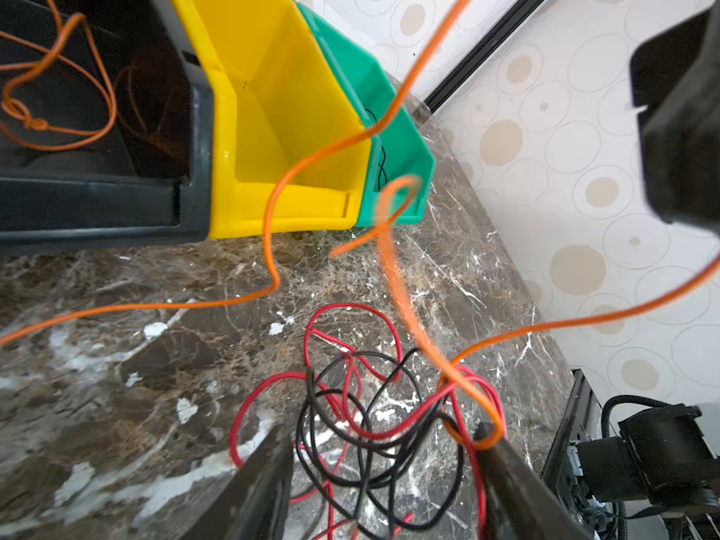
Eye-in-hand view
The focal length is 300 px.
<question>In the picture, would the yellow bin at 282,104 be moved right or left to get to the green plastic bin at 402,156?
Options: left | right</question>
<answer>right</answer>
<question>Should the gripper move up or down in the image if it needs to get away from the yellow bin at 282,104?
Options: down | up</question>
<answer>down</answer>
